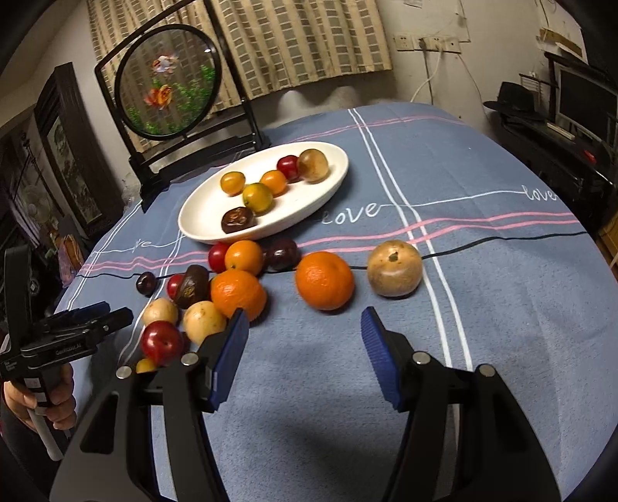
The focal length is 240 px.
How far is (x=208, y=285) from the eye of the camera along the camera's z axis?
0.664 ft

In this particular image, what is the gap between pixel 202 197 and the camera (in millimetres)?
361

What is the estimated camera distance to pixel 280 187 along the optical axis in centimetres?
30.8

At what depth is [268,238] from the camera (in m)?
0.26

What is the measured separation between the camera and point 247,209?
0.27 m

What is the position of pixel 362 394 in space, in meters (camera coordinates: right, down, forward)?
(0.035, 0.087, 0.124)

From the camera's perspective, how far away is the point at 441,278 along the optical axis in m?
0.16

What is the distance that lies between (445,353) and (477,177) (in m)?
0.21

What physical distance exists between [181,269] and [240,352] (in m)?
0.21

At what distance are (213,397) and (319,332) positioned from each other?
11.1 centimetres

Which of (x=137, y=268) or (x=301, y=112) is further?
(x=301, y=112)

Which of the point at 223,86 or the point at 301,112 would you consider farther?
the point at 301,112

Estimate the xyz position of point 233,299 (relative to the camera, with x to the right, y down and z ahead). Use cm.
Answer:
(-5.4, 3.5, 16.7)

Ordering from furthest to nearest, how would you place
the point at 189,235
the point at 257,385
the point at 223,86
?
the point at 223,86
the point at 189,235
the point at 257,385

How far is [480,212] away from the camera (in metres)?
0.18

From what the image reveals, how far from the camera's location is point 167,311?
0.653ft

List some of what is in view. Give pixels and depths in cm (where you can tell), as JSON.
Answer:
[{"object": "tan fruit", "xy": [393, 267], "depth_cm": 15.6}, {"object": "orange", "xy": [325, 280], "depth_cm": 15.8}, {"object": "white plate", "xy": [332, 182]}, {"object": "red plum", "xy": [162, 342], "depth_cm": 15.9}, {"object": "blue tablecloth", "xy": [483, 293], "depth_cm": 13.7}]

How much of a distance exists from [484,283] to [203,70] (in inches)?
22.96
